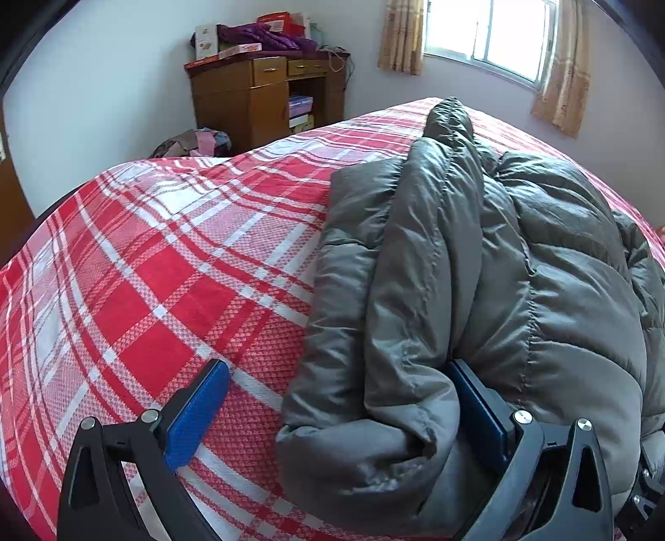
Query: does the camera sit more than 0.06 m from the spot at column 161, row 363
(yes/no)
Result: Yes.
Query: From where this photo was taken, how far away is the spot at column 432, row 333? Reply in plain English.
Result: Roughly 0.09 m.
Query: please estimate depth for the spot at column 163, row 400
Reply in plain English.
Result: That's 0.10 m.
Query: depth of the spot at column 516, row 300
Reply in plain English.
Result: That's 0.10 m.
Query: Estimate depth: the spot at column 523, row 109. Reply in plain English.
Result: Estimated at 1.23 m.
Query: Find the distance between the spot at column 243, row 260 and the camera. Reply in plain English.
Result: 0.17 m from the camera.
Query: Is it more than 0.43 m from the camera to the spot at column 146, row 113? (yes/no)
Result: Yes.
